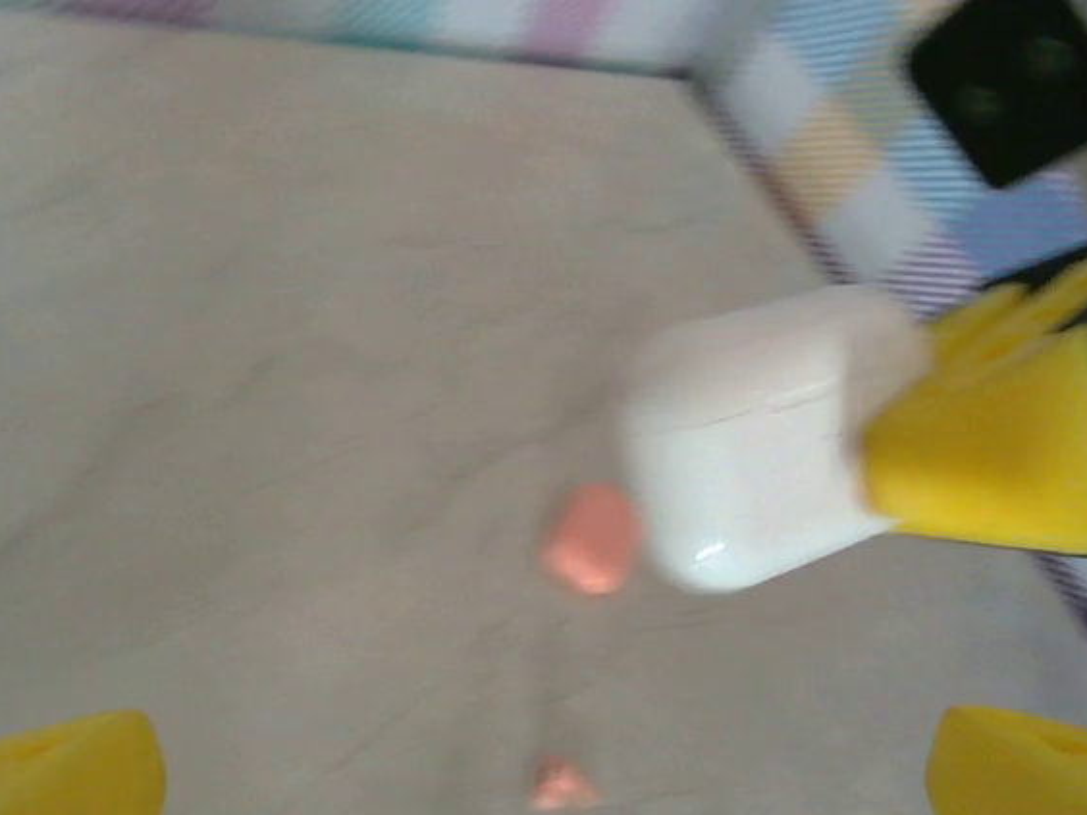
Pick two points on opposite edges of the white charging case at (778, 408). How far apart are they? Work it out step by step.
Actual span ≈ 4.1 cm
Edge pixels: (753, 309), (816, 559)
Span in pixels = √((816 − 753)² + (559 − 309)²) = 258 px
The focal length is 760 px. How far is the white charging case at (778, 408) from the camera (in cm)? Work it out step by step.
Depth = focal length × actual span ÷ span in pixels = 760 × 4.1 ÷ 258 = 12.1 cm
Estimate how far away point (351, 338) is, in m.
0.413
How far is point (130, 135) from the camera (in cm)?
41.3
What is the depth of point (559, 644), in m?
0.375
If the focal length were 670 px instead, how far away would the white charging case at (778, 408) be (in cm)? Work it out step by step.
Depth = focal length × actual span ÷ span in pixels = 670 × 4.1 ÷ 258 = 10.6 cm
